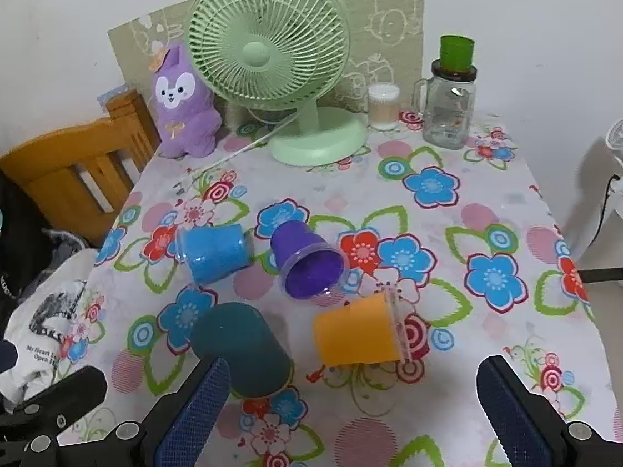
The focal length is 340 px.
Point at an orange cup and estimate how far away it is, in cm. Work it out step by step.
Position in the image: (360, 337)
Edges: (313, 333), (404, 325)
Apparent span = √((404 - 313)² + (333 - 325)²) = 91 px
Real span ≈ 8.2 cm
Distance from the camera = focal length × real span / apparent span = 340 × 8.2 / 91 = 30.6 cm
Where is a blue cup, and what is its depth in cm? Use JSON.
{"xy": [214, 254], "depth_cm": 37.0}
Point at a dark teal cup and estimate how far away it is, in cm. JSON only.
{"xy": [243, 351], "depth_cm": 24.6}
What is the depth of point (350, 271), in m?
0.402
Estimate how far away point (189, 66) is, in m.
0.478
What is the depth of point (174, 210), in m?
0.498
